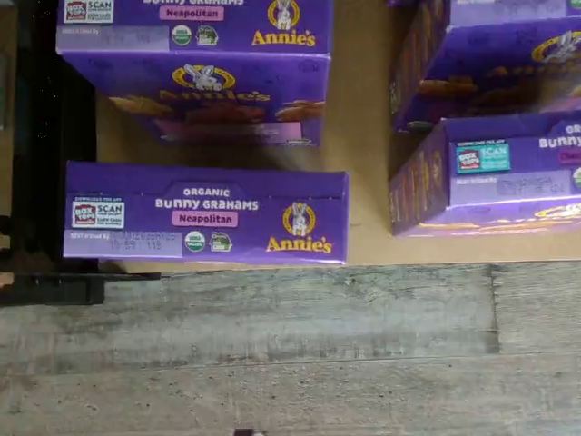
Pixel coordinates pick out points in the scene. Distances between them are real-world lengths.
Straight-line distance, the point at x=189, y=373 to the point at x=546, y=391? 334 millimetres
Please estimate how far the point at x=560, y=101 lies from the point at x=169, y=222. 287 millimetres
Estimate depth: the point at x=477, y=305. 522 millimetres
